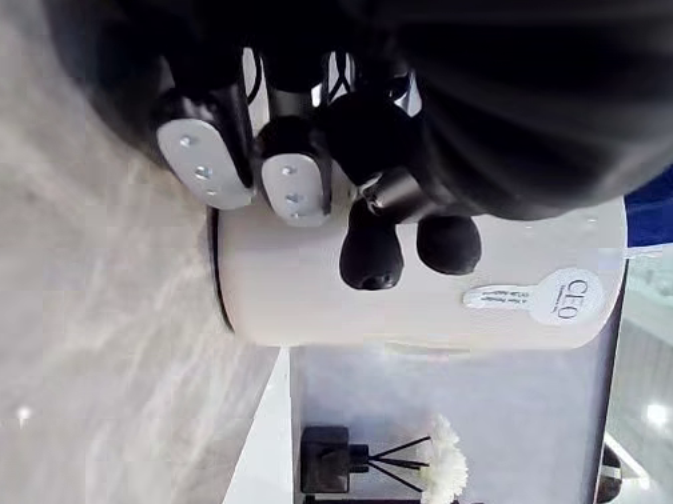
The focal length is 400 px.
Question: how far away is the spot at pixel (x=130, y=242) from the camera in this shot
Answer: ~74 millimetres

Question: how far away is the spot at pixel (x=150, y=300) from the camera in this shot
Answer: ~83 millimetres

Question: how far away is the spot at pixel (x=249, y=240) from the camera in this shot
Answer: ~121 millimetres

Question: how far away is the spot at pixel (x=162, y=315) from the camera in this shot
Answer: ~88 millimetres

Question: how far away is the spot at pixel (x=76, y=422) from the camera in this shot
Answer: ~63 millimetres

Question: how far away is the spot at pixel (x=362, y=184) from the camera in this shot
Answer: ~91 millimetres

